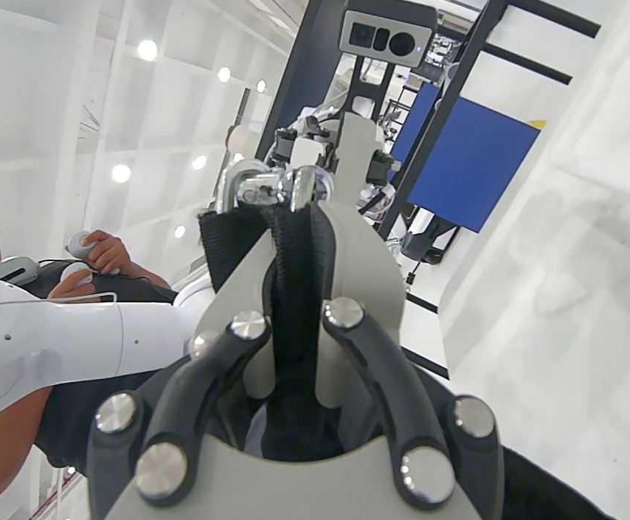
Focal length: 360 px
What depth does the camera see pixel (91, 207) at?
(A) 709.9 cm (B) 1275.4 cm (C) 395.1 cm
(C) 395.1 cm
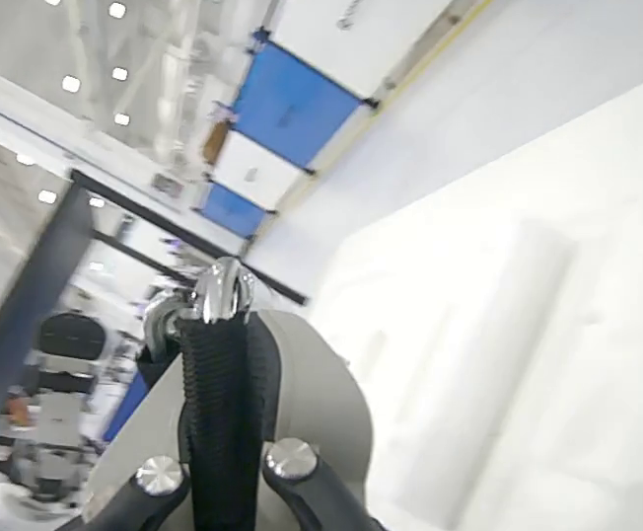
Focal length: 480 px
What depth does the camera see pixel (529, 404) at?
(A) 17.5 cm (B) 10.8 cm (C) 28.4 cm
(C) 28.4 cm
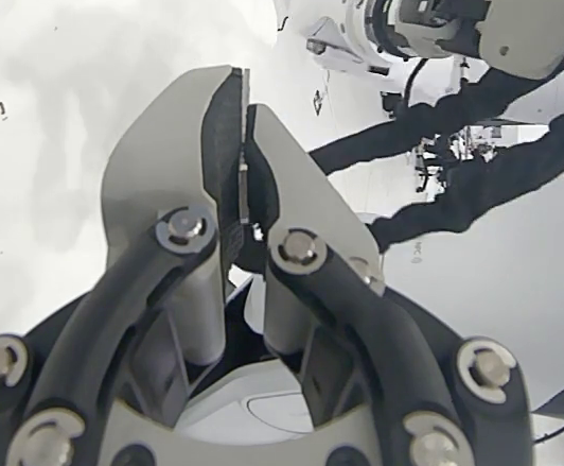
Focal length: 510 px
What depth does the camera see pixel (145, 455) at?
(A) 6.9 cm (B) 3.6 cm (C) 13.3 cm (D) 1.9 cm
(A) 6.9 cm
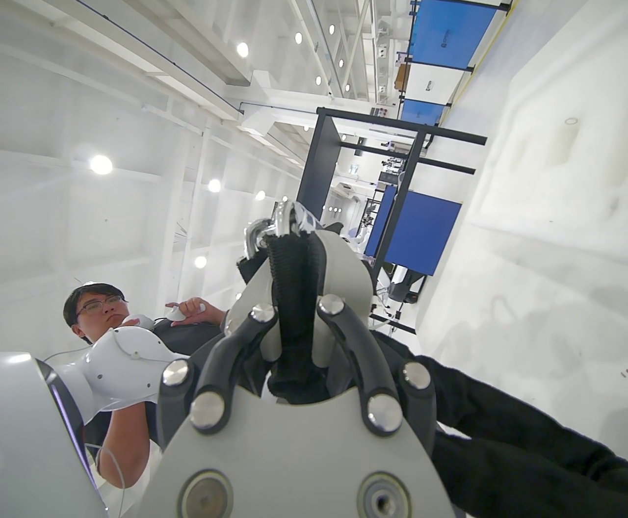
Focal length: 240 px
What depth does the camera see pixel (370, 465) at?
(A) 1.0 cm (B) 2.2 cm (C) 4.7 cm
(C) 4.7 cm
